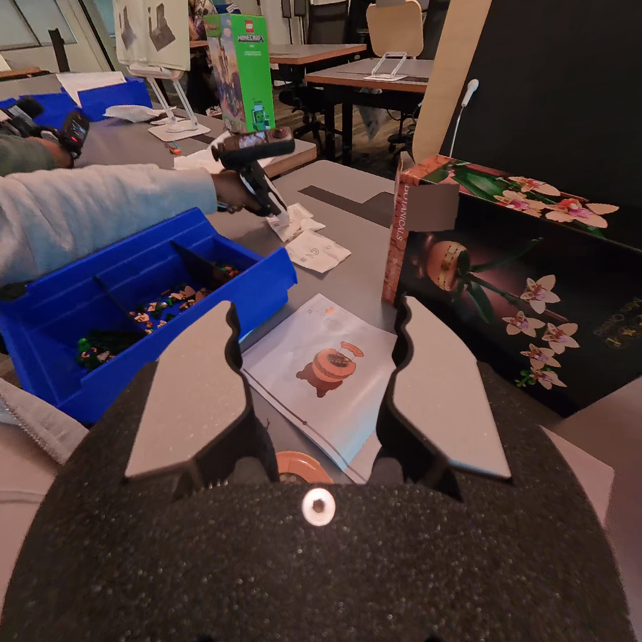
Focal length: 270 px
**What's the extra depth of the spot at [57, 22] beyond the spot at [192, 134]? Roughly is fine. Write numbers in words.**
Three hundred centimetres.

**Compute the depth difference, the spot at [331, 134] minus the spot at [379, 67]. Roughly is fine. Write numbers in words.**
Seventy-four centimetres.

**Along the viewing direction, how far away is the spot at [105, 4]? Roughly is fine. Write numbers in words.**
Four hundred three centimetres.

**So how far away from us is the spot at [460, 127] in this picture? Roughly is fine. Write numbers in words.**
Thirty-two centimetres.

